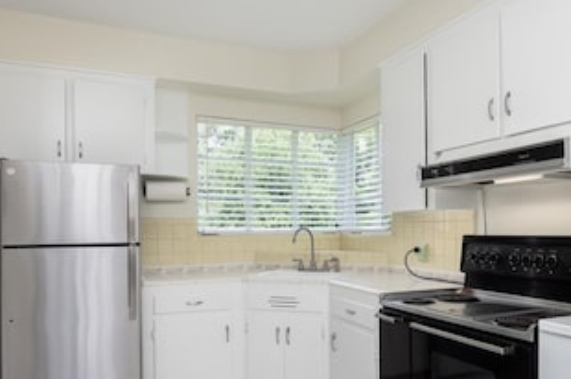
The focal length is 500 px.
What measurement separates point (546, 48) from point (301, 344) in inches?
90.4

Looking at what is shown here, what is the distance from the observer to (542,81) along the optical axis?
1989 mm

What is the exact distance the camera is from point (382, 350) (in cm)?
255

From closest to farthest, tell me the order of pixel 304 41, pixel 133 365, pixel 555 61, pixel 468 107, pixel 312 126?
pixel 555 61 < pixel 468 107 < pixel 133 365 < pixel 304 41 < pixel 312 126

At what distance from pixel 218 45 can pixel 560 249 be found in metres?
2.82

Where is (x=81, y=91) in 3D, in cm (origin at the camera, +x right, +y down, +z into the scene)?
(-132, -64, 357)

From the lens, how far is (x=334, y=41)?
376 centimetres

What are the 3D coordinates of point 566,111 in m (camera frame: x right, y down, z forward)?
(1.10, -0.31, 1.87)

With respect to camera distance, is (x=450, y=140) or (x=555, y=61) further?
(x=450, y=140)

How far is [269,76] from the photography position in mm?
4016

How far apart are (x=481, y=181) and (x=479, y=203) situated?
0.47 m

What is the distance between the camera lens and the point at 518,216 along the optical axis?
8.11ft

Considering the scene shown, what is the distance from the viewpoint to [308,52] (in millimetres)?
4002

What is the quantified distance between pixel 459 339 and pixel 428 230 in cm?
138

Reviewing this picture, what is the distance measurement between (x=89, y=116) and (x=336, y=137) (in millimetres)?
2001

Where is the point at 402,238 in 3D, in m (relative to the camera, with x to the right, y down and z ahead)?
(0.85, 0.35, 3.51)

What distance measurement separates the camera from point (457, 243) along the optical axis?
2.90 m

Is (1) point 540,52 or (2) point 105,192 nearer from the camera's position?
(1) point 540,52

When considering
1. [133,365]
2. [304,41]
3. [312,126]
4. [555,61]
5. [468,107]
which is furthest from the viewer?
[312,126]

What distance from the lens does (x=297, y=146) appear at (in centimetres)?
444

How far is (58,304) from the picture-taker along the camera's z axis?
304 centimetres

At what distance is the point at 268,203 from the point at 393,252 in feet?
4.04
